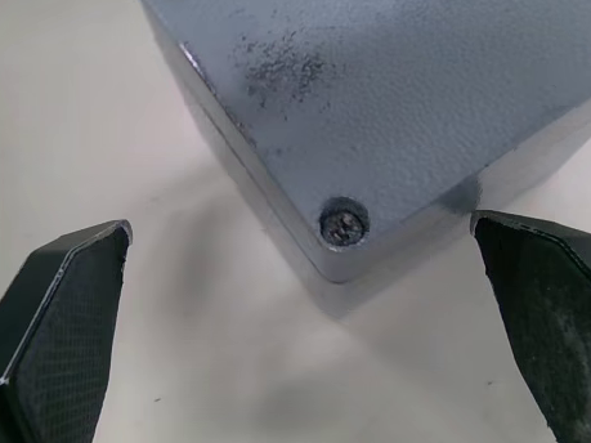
Q1. in the picture how much farther away pixel <231, 314> is than the lid located at <421, 80>
A1. 47 mm

Q2. in the picture how much farther away pixel <367, 439> is than pixel <299, 72>
A2. 29 mm

